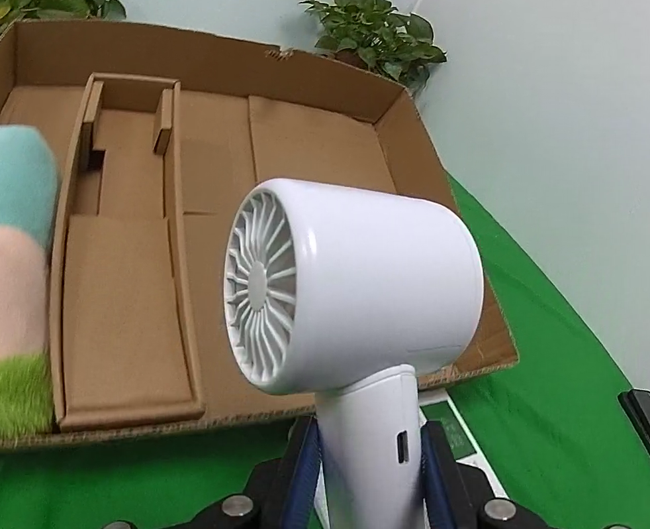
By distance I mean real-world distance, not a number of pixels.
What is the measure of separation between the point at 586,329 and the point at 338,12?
97.1 cm

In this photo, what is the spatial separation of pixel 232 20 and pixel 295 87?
82.7cm

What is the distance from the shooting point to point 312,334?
0.09 meters

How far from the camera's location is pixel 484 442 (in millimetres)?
318

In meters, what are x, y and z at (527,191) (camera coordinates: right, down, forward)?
(0.407, -0.161, 0.754)

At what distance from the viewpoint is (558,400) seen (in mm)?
401

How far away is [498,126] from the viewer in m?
0.82

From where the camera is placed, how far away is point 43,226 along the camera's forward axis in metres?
0.19

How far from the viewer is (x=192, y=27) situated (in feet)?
3.29

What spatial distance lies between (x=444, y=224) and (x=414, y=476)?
7.1cm

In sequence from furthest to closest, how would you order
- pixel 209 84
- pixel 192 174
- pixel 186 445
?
pixel 209 84 → pixel 192 174 → pixel 186 445

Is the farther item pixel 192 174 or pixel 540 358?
pixel 540 358

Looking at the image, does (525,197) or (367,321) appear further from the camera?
(525,197)

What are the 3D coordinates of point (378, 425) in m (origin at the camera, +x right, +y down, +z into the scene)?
(0.013, 0.041, 0.097)

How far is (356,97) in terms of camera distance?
18.37 inches

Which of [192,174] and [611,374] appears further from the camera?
[611,374]

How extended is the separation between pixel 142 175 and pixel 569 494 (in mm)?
471

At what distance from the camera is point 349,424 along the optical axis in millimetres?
99

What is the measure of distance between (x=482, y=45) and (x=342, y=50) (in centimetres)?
35.7

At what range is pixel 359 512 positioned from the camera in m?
0.09

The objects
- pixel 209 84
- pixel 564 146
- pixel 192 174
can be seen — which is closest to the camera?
pixel 192 174

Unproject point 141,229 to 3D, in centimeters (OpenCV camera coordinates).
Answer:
(-12.0, -2.6, 24.7)

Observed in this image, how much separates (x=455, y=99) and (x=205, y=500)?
3.338 ft
